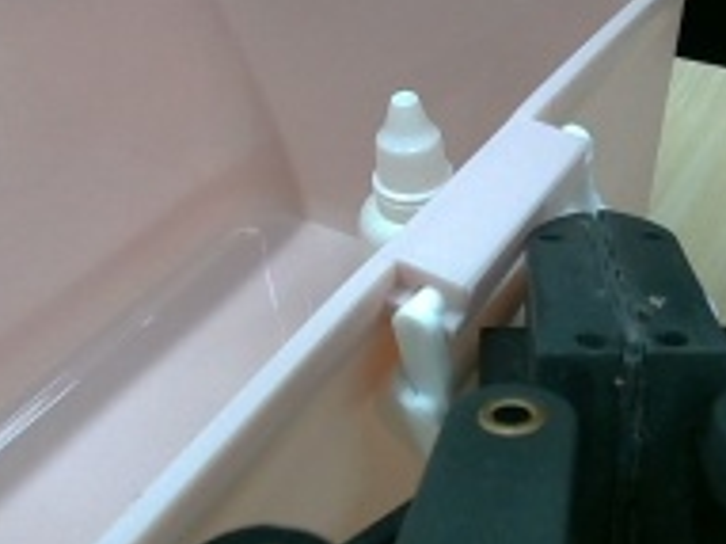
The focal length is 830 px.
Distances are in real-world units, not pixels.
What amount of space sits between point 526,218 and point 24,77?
178 millimetres

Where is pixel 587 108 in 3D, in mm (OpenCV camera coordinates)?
(32, -23, 114)

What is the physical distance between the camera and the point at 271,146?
29.1 cm

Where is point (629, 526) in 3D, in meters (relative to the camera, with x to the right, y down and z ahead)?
(0.024, 0.023, 0.074)

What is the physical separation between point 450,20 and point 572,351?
16.1 centimetres

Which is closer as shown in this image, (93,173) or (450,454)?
(450,454)

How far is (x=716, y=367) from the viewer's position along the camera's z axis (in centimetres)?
6.8

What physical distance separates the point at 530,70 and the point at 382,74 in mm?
52

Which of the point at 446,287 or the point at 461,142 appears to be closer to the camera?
the point at 446,287

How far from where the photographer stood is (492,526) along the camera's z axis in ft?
0.182

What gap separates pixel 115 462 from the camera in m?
0.235

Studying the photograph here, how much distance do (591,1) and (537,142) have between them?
11.2 centimetres

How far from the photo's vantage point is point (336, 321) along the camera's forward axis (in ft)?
0.239

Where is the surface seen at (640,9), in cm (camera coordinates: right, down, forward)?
(4.2, -4.0, 12.0)

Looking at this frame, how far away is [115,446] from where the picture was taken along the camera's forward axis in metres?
0.239

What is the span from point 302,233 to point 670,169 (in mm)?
141

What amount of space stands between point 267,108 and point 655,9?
0.172 metres

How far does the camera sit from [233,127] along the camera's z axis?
281 mm

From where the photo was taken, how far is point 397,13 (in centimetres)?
22.5

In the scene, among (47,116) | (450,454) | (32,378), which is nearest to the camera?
(450,454)

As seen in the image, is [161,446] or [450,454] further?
[161,446]

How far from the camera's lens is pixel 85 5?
230 millimetres

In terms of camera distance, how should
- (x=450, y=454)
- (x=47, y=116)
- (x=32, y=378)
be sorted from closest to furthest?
1. (x=450, y=454)
2. (x=47, y=116)
3. (x=32, y=378)
